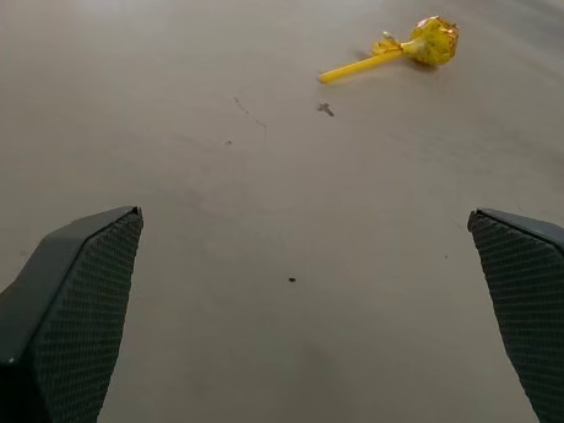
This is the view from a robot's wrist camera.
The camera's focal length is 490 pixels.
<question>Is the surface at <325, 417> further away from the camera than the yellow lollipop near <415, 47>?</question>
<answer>nope</answer>
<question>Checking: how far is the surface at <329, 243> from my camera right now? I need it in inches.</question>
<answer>6.0 in</answer>
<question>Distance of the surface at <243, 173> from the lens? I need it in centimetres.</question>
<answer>16.6 cm</answer>
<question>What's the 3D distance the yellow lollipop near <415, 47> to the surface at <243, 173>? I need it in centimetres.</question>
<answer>12.6 cm</answer>
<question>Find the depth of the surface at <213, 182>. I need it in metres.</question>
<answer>0.159 m</answer>
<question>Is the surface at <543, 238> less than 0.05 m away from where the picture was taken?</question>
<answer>nope</answer>
